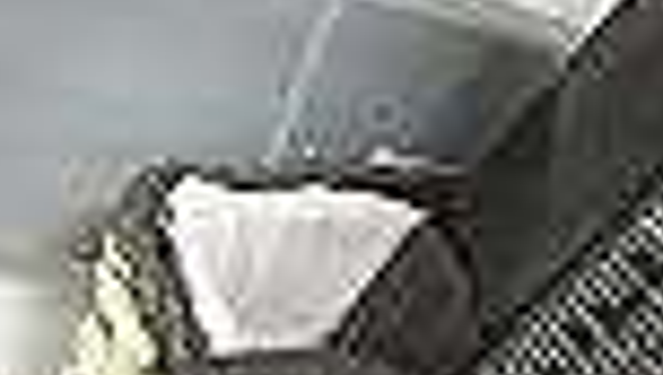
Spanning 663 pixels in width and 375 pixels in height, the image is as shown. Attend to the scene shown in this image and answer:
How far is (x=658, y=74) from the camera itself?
0.667ft

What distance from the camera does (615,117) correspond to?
208 mm

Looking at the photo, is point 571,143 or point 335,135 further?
point 335,135

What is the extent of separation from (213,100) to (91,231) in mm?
65

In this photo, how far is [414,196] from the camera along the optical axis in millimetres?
251

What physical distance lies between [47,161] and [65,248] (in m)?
0.04

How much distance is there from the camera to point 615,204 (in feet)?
0.65

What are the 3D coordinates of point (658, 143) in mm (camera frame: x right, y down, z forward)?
(83, -11, 196)

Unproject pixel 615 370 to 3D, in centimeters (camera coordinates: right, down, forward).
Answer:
(6.8, 4.4, 18.1)

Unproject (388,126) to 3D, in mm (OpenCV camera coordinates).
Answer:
(22, -23, 300)

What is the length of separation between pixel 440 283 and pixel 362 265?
0.103 ft

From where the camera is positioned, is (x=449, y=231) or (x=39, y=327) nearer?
(x=449, y=231)

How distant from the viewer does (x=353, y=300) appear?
0.847ft

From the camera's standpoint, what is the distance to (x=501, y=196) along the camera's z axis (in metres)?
0.23

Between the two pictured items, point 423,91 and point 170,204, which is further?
point 423,91

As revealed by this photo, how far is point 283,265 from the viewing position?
0.25 meters

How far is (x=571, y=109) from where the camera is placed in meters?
0.22

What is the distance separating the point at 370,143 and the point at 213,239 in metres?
0.10

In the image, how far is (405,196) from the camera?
25.1 centimetres

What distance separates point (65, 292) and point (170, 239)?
6.72 inches

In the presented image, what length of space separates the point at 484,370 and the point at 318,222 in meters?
0.07
